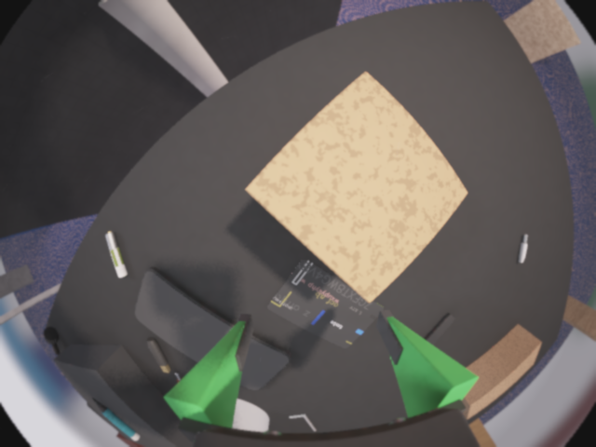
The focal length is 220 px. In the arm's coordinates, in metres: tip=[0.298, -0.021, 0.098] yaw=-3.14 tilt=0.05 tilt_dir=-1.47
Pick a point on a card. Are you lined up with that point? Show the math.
Card: pixel (323, 304)
Going straight down, the gripper lands at: (312, 285)
Gap right in the image ≈ 0.009 m
Gap up in the image ≈ -0.019 m
Image right, in the arm's axes = (cos(yaw), sin(yaw)) = (cos(-3.14), sin(-3.14)) = (-1.000, -0.002)
Image up, in the arm's axes = (-sin(yaw), cos(yaw)) = (0.002, -1.000)
Move = gap right × image right + gap up × image up = 0.009 × (-1.000, -0.002) + (-0.019) × (0.002, -1.000) = (-0.009, 0.019) m
Goal = tip + move = (0.298, -0.021) + (-0.009, 0.019) = (0.289, -0.002) m
Length of the move = √((-0.009)² + 0.019²) = 0.021 m
Lined up (within 0.02 m)? 0.021 ≥ 0.02, so no
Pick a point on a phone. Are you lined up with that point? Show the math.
Phone: pixel (201, 328)
Going straight down, the gripper lands at: (312, 285)
Gap right in the image ≈ -0.097 m
Gap up in the image ≈ -0.045 m
Image right, in the arm's axes = (cos(yaw), sin(yaw)) = (cos(-3.14), sin(-3.14)) = (-1.000, -0.002)
Image up, in the arm's axes = (-sin(yaw), cos(yaw)) = (0.002, -1.000)
Move = gap right × image right + gap up × image up = -0.097 × (-1.000, -0.002) + (-0.045) × (0.002, -1.000) = (0.097, 0.045) m
Goal = tip + move = (0.298, -0.021) + (0.097, 0.045) = (0.395, 0.024) m
Length of the move = √(0.097² + 0.045²) = 0.107 m
Lined up (within 0.02 m)? 0.107 ≥ 0.02, so no
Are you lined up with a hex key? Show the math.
Hex key: pixel (305, 417)
Going straight down, the gripper lands at: (312, 285)
Gap right in the image ≈ -0.002 m
Gap up in the image ≈ -0.201 m
Image right, in the arm's axes = (cos(yaw), sin(yaw)) = (cos(-3.14), sin(-3.14)) = (-1.000, -0.002)
Image up, in the arm's axes = (-sin(yaw), cos(yaw)) = (0.002, -1.000)
Move = gap right × image right + gap up × image up = -0.002 × (-1.000, -0.002) + (-0.201) × (0.002, -1.000) = (0.002, 0.201) m
Goal = tip + move = (0.298, -0.021) + (0.002, 0.201) = (0.300, 0.180) m
Length of the move = √(0.002² + 0.201²) = 0.201 m
Lined up (within 0.02 m)? 0.201 ≥ 0.02, so no
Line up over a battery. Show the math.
Battery: pixel (115, 254)
Going straight down, the gripper lands at: (312, 285)
Gap right in the image ≈ -0.184 m
Gap up in the image ≈ 0.020 m
Image right, in the arm's axes = (cos(yaw), sin(yaw)) = (cos(-3.14), sin(-3.14)) = (-1.000, -0.002)
Image up, in the arm's axes = (-sin(yaw), cos(yaw)) = (0.002, -1.000)
Move = gap right × image right + gap up × image up = -0.184 × (-1.000, -0.002) + 0.020 × (0.002, -1.000) = (0.184, -0.020) m
Goal = tip + move = (0.298, -0.021) + (0.184, -0.020) = (0.482, -0.041) m
Length of the move = √(0.184² + (-0.020)²) = 0.185 m
Already lined up (within 0.02 m)? 0.185 ≥ 0.02, so no
